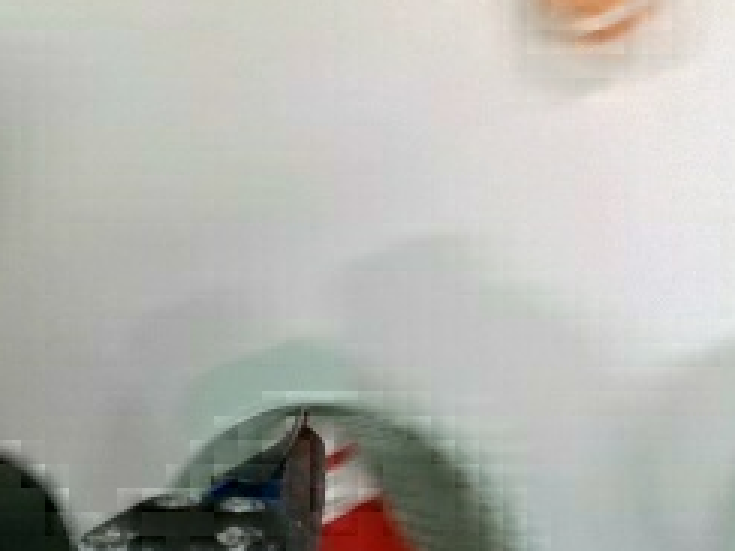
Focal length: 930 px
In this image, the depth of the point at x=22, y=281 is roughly 38 centimetres.
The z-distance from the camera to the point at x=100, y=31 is 39 centimetres.
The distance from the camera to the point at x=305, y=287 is 40 centimetres.
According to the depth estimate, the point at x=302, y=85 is 40 centimetres from the camera.
